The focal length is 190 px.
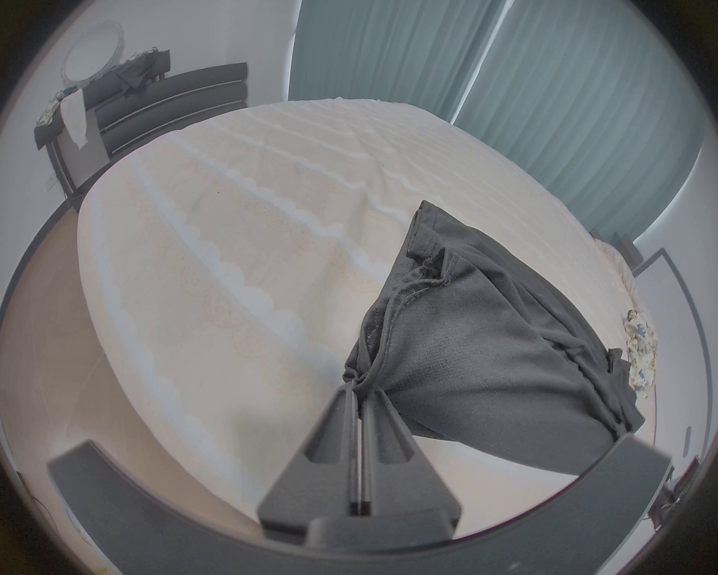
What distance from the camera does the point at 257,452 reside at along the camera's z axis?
0.07 metres

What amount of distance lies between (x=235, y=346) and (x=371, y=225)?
14.1 centimetres

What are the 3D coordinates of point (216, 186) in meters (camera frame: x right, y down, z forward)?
(-0.143, -0.102, 0.156)

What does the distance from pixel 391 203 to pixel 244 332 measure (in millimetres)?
180

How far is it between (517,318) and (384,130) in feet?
1.48

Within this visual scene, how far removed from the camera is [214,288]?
107 mm

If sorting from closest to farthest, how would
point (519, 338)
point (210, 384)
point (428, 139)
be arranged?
point (210, 384) → point (519, 338) → point (428, 139)

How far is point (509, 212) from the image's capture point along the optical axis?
11.58 inches

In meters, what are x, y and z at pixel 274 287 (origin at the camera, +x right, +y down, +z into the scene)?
(-0.053, 0.000, 0.118)

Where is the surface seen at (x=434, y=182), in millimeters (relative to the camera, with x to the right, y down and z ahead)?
(113, -156, 258)

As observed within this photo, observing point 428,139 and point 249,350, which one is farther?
point 428,139

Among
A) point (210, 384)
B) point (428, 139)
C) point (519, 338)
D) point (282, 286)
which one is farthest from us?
point (428, 139)

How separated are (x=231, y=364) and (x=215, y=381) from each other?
0.042 ft

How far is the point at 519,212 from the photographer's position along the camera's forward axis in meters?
0.32

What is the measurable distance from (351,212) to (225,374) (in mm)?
158

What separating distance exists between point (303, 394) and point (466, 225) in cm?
24.4

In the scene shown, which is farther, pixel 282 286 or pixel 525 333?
pixel 525 333

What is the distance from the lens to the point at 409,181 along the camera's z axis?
0.24 m

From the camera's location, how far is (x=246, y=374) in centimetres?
8.9

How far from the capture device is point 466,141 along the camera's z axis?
0.60m

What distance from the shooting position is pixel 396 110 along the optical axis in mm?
608

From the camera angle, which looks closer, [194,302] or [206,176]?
[194,302]

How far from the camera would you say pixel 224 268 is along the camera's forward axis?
11.6 cm
